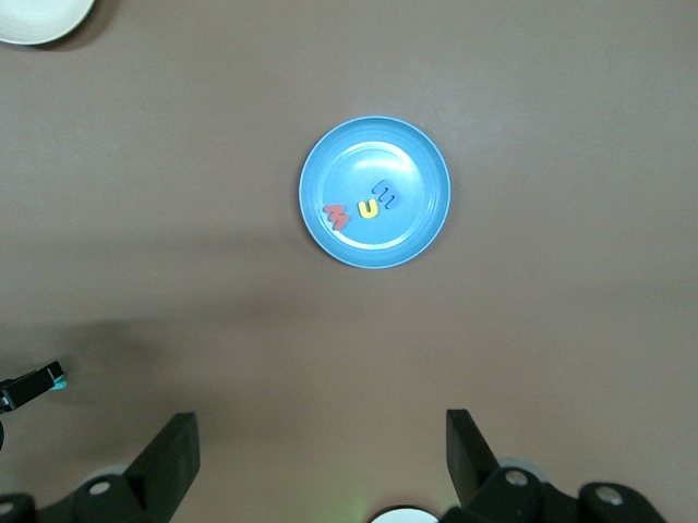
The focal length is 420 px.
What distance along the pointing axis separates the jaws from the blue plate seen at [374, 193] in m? 0.42
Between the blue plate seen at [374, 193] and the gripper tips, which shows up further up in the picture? the blue plate seen at [374, 193]
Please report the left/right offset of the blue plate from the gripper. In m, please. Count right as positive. +0.05
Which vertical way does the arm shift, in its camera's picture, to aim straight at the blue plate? up
